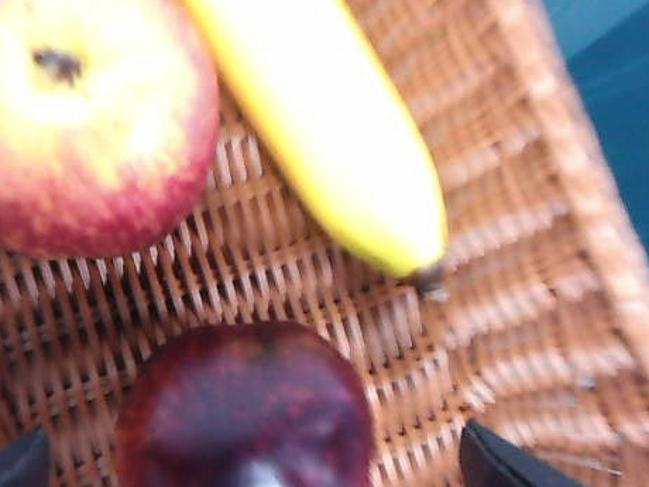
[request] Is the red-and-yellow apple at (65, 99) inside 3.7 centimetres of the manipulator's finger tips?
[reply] no
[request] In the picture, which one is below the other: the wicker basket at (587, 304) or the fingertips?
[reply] the fingertips
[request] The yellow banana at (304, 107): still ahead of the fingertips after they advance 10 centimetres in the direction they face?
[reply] no
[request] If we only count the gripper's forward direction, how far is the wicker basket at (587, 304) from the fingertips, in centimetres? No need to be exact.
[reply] 5 centimetres
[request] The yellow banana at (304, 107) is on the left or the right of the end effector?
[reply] right
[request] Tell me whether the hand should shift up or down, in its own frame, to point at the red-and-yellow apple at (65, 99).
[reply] up
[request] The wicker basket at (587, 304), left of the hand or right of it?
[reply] right
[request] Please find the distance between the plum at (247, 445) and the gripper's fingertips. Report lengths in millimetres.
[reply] 8 millimetres
